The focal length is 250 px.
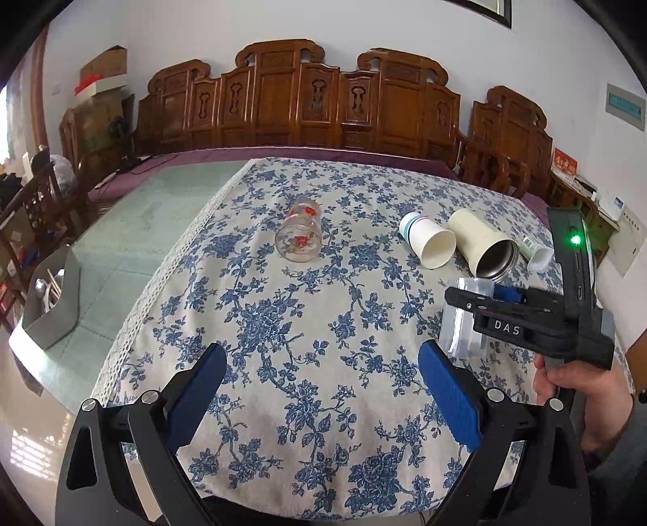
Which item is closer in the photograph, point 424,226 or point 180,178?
point 424,226

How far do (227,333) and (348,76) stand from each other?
4.624 ft

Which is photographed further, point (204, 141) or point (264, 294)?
point (204, 141)

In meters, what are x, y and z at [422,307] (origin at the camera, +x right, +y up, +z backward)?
(0.134, -0.044, -0.315)

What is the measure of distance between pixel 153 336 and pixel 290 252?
9.22 inches

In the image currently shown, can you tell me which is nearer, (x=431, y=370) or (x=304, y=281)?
(x=431, y=370)

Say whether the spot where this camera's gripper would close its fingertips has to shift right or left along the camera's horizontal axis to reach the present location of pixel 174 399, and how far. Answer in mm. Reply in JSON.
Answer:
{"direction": "left", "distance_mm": 52}

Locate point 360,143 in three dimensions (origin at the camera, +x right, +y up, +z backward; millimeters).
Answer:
(208, 724, -1223)

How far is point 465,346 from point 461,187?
65.3cm

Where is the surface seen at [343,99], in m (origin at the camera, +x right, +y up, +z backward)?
(0.109, 0.959, -1.111)

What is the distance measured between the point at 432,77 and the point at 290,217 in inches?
54.86

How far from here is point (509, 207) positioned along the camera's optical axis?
622 mm

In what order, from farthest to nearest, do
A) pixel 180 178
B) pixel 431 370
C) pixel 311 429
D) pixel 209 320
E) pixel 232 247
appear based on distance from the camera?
pixel 180 178 > pixel 232 247 > pixel 209 320 > pixel 311 429 > pixel 431 370

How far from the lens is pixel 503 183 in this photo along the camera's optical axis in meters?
0.743

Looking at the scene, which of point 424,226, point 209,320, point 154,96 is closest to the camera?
point 209,320

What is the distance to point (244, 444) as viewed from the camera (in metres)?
0.182

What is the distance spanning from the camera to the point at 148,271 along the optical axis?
1.105 feet

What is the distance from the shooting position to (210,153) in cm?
116.7

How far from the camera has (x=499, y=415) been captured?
5.6 centimetres

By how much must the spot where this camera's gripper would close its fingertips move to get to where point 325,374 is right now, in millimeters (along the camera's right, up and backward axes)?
(3, -68, -112)

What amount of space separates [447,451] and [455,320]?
137mm

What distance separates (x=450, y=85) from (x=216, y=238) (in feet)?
4.973

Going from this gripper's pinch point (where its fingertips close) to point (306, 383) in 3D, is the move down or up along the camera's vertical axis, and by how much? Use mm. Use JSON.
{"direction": "down", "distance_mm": 75}

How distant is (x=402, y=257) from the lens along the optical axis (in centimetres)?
39.0

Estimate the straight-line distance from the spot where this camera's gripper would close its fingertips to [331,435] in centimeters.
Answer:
13.2

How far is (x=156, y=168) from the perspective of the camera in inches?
40.71

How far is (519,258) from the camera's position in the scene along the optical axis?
16.53 inches
